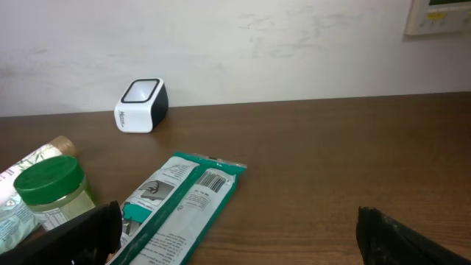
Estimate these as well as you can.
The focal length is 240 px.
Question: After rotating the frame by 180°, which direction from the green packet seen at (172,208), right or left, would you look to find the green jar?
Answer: Right

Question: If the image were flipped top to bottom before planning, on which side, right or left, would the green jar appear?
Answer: Left

